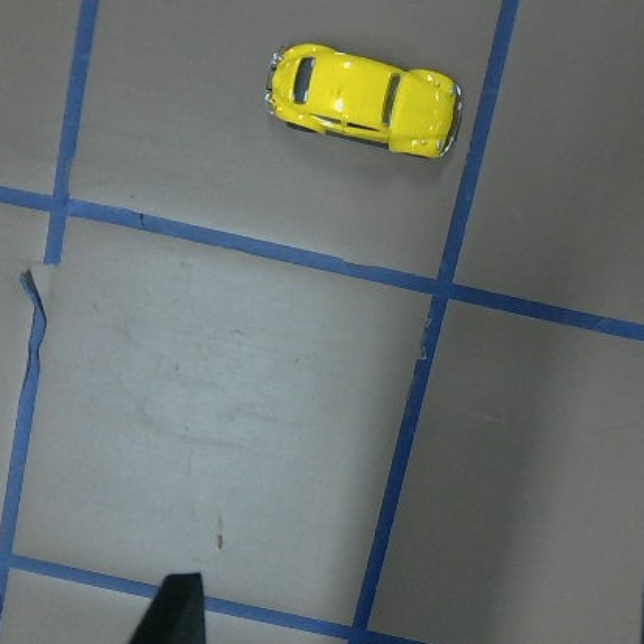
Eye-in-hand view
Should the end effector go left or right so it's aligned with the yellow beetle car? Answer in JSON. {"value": "left"}
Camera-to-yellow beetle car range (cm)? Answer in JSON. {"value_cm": 40.3}
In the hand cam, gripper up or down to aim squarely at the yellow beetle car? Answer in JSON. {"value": "up"}
